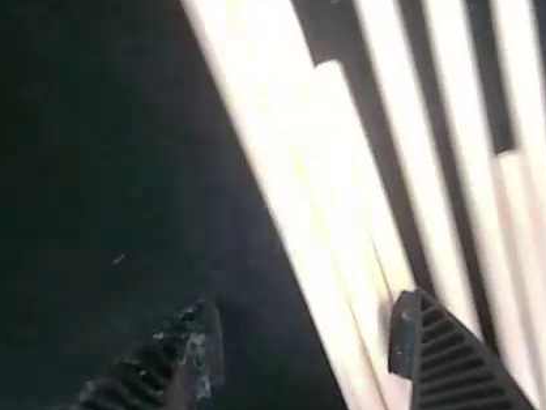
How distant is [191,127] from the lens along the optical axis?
114 mm

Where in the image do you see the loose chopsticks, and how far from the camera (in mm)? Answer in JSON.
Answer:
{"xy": [401, 109], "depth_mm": 113}

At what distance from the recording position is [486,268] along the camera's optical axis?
4.70 inches

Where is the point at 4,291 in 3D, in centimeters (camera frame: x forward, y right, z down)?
(12.5, -5.7, 1.9)

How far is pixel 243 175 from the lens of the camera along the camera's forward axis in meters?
0.118

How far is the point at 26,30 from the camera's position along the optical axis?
0.348ft

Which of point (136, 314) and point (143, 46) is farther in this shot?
point (136, 314)

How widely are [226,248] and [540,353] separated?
70mm

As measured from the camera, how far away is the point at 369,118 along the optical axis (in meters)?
0.113

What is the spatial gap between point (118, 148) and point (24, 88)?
0.065ft

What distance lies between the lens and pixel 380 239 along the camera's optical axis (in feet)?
0.385

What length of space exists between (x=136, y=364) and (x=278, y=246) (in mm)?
38

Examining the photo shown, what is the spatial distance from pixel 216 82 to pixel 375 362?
6.8 centimetres

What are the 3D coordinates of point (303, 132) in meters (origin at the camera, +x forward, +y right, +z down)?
(0.112, 0.006, -0.014)

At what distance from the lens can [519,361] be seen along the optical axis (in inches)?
5.00

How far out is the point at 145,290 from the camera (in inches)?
5.00
